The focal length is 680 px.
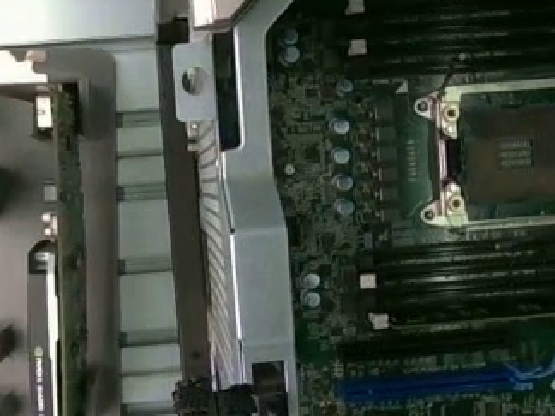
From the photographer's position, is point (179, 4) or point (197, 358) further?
point (197, 358)

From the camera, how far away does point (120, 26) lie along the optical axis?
1.158 feet

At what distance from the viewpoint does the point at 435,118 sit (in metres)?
0.362

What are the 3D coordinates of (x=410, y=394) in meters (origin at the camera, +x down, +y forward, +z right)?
(0.097, 0.365, 0.068)

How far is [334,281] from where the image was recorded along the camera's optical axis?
0.358m

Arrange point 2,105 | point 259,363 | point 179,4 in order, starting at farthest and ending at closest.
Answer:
point 2,105 > point 179,4 > point 259,363

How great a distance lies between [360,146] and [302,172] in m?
0.033

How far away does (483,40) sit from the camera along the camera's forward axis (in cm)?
36.5

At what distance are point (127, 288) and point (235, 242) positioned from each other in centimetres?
18.0

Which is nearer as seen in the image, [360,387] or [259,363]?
[259,363]

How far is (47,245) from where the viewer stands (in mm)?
285

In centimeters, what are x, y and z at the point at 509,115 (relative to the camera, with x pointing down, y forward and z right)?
(-4.8, 36.9, 11.8)

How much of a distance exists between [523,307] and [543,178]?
68mm

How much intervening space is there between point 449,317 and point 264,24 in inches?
8.11

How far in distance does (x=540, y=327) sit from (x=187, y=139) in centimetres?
21.1

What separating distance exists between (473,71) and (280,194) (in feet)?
0.388

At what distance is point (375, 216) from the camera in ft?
1.184

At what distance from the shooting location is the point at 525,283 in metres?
0.372

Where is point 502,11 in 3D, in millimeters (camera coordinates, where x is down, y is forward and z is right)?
(-101, 366, 114)

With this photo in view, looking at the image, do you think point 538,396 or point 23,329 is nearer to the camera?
point 23,329

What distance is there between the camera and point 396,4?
35.4 cm

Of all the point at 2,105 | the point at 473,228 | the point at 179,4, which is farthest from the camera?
the point at 473,228

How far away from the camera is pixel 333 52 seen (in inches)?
13.76
